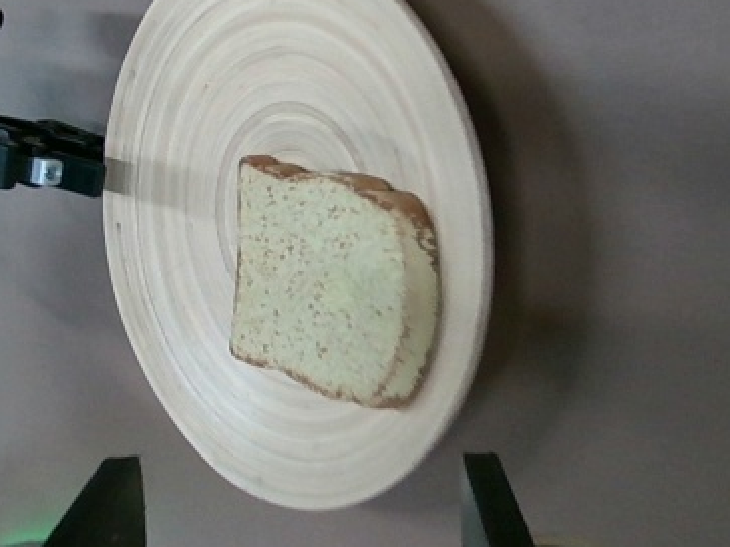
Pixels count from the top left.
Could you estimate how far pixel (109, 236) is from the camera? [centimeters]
approx. 50.9 cm
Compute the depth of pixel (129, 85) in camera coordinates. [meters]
approx. 0.472 m
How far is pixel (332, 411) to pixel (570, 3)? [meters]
approx. 0.236 m
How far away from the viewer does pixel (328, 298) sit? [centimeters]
approx. 39.6 cm
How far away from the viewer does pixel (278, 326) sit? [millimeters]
approx. 421 mm
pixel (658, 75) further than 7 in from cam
yes
